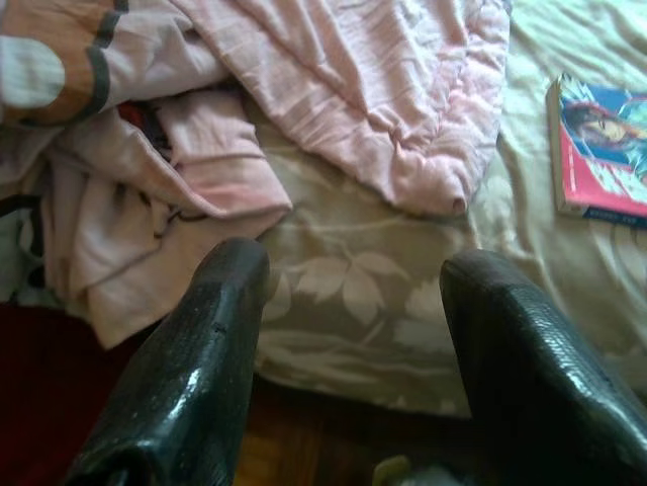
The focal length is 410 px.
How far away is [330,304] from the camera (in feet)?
1.040

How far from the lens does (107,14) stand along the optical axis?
0.875 feet

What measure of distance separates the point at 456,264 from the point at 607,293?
26.6 cm

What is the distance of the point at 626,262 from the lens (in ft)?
0.972

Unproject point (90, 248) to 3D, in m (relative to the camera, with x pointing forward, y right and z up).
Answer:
(0.282, -0.161, -0.004)

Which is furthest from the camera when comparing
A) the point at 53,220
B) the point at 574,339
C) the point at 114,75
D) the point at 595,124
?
the point at 595,124

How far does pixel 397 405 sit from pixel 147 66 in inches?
14.79

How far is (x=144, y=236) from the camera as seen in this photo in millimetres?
294

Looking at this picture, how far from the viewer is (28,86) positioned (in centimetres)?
22.6

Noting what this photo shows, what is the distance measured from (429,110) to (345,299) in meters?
0.165

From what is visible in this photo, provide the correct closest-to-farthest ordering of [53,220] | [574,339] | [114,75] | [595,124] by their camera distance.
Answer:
[574,339] → [114,75] → [53,220] → [595,124]

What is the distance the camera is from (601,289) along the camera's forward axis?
294 millimetres

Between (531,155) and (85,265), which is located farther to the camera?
(531,155)

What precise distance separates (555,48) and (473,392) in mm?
456

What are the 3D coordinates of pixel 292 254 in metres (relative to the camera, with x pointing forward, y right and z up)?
(0.312, -0.024, -0.009)

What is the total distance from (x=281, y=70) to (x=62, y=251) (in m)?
0.213

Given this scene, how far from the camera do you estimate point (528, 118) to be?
14.32 inches

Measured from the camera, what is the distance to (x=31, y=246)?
0.996 ft

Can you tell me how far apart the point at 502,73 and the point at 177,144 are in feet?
0.971

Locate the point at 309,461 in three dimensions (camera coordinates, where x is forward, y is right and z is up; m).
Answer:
(0.622, -0.022, -0.331)

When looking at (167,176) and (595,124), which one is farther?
(595,124)

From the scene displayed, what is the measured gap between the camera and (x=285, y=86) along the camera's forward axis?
1.067ft

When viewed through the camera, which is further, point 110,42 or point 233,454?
point 110,42
